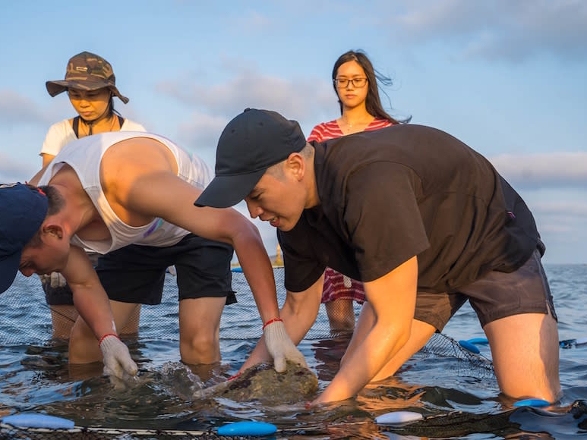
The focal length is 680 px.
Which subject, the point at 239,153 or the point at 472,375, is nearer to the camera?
the point at 239,153

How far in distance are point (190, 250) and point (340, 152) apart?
180 centimetres

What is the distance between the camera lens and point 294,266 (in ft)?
11.2

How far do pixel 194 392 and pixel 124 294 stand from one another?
4.26ft

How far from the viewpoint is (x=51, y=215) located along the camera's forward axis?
3.25 m

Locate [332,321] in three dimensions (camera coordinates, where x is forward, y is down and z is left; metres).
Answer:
(5.67, 0.84, -0.32)

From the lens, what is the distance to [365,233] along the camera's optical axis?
102 inches

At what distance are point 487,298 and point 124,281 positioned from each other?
2.49 metres

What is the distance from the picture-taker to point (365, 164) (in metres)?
2.67

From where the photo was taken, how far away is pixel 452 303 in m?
3.55

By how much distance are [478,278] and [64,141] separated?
3303mm

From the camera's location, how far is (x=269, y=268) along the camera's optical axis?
3.33 meters

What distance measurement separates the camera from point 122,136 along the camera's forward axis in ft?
12.0

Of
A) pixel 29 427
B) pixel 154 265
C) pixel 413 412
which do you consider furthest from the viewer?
pixel 154 265

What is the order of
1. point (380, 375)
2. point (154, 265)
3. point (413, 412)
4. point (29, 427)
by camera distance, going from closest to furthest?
1. point (29, 427)
2. point (413, 412)
3. point (380, 375)
4. point (154, 265)

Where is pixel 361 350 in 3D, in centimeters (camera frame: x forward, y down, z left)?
(272, 52, -27)

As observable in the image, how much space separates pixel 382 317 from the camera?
106 inches

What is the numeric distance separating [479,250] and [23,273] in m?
2.23

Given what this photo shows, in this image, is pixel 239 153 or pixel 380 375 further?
pixel 380 375

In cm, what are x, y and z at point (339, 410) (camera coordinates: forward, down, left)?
(295, 83, -20)

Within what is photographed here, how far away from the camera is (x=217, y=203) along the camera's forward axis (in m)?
2.63

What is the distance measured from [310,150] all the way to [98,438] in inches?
55.6

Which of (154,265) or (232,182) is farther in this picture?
(154,265)
